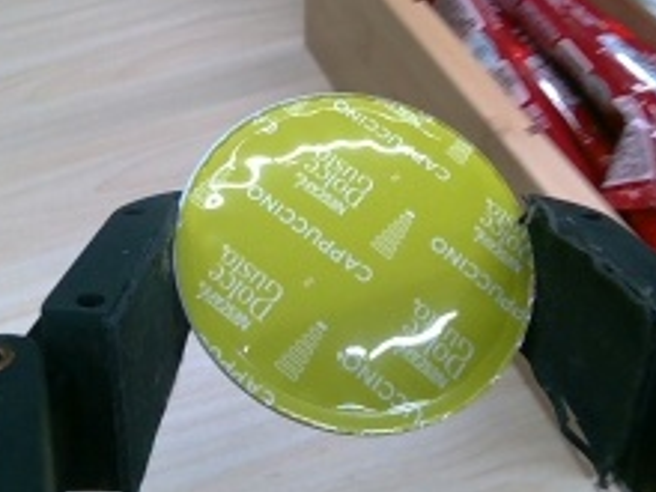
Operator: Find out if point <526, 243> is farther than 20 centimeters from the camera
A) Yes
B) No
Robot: B
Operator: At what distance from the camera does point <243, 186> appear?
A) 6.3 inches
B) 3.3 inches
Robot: B
